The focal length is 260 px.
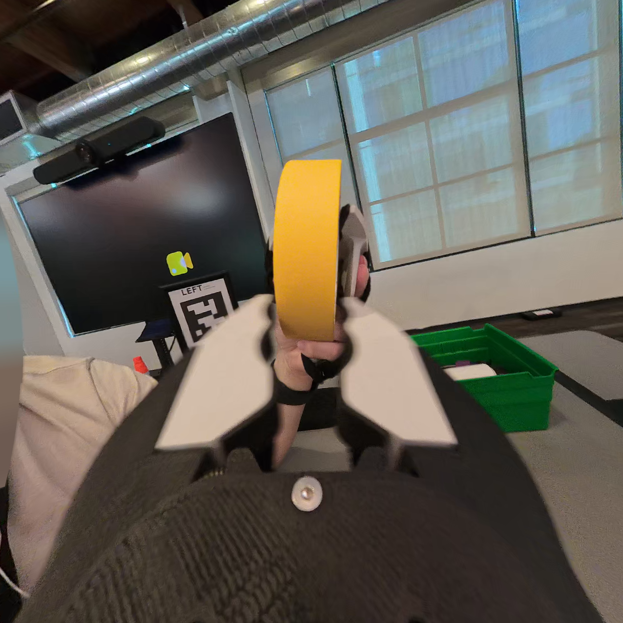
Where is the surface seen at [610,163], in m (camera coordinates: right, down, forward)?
(2.630, -1.301, 2.301)

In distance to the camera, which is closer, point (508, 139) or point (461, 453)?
point (461, 453)

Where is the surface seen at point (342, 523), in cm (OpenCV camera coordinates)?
(0.6, 3.7, 4.6)

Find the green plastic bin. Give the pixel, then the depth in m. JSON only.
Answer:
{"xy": [499, 388], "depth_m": 0.367}

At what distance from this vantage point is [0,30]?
1771 millimetres

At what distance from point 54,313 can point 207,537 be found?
4333 millimetres

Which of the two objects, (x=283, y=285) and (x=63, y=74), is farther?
(x=63, y=74)

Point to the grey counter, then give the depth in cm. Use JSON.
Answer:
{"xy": [572, 472], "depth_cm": 31.4}

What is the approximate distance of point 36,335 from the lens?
302.7 cm

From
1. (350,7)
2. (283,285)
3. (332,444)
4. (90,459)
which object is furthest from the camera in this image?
(350,7)

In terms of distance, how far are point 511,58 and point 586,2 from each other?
1.891ft

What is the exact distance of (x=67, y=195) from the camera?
1636mm

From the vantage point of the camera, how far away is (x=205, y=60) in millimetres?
2029

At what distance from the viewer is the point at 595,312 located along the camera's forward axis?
2.352m

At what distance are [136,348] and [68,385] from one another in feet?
10.220

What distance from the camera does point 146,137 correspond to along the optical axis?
1364mm

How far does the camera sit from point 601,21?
2109 mm

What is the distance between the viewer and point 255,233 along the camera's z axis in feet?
4.813

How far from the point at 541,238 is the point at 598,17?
1.730 m
